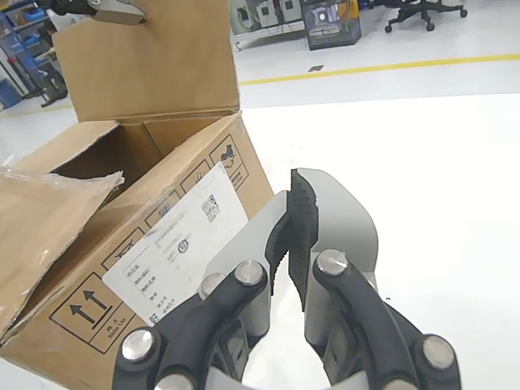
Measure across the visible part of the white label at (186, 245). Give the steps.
Real size ≈ 12.3 cm
Edges: (128, 304), (237, 195)
Size in the image = √((237 - 128)² + (304 - 195)²) = 154 px
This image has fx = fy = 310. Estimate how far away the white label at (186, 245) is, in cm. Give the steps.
Distance from the camera = focal length × real size / size in the image = 310 × 12.3 / 154 = 24.8 cm
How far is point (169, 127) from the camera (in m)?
0.340
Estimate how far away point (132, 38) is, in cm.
31.9
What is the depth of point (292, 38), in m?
3.356
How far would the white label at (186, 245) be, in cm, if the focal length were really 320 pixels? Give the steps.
Distance from the camera = focal length × real size / size in the image = 320 × 12.3 / 154 = 25.6 cm
